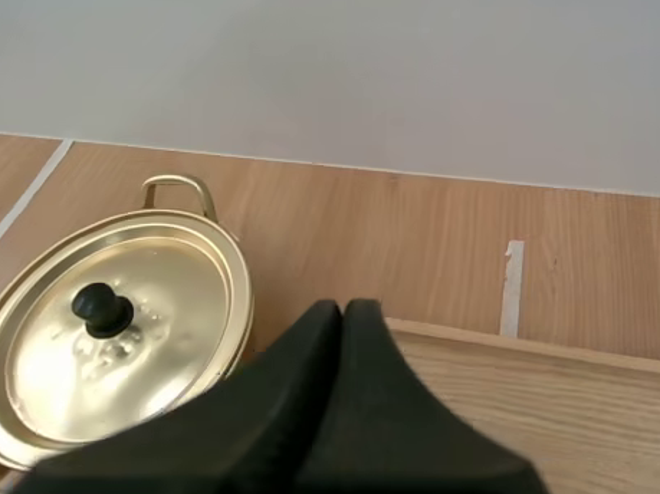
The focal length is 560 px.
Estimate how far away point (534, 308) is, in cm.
40.0
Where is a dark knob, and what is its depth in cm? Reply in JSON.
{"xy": [105, 310], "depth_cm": 31.5}
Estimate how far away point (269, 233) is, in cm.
46.6
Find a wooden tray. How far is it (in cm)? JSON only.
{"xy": [620, 432], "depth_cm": 33.3}
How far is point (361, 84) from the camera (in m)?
0.43
